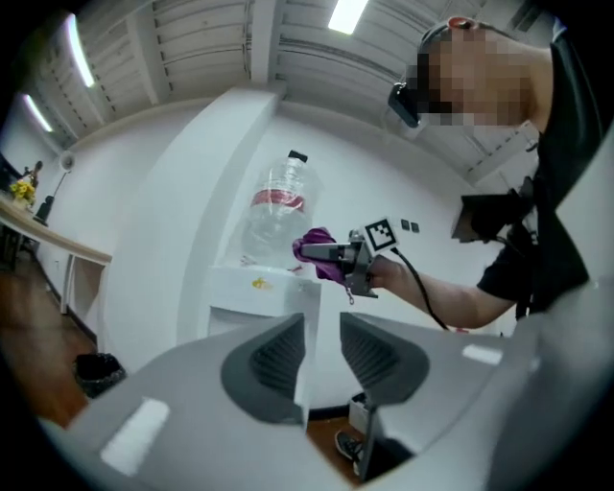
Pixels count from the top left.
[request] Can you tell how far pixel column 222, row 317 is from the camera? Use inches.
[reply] That's 11.9 inches.
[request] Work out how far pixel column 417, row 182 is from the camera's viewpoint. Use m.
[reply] Its depth is about 1.372 meters.
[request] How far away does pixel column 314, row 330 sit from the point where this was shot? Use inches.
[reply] I'd estimate 13.1 inches.
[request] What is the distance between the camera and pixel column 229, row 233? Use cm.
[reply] Somewhere near 77.4 centimeters.
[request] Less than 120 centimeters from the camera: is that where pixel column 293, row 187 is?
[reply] Yes.
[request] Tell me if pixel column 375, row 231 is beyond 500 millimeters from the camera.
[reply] No.
